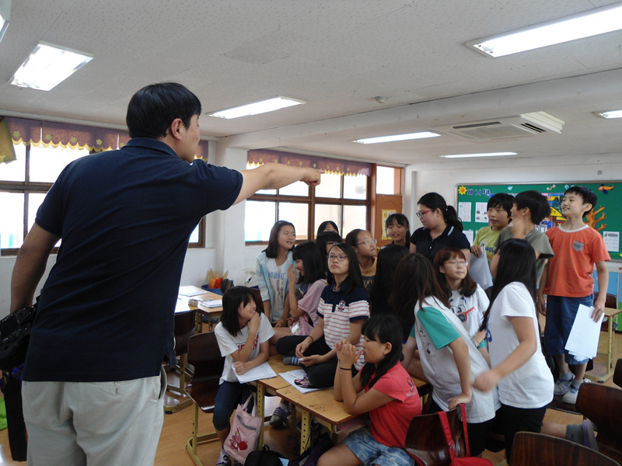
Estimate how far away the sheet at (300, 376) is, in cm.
246.7
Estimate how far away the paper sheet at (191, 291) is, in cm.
489.8
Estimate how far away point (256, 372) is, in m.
2.555
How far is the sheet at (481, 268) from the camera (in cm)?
288.0
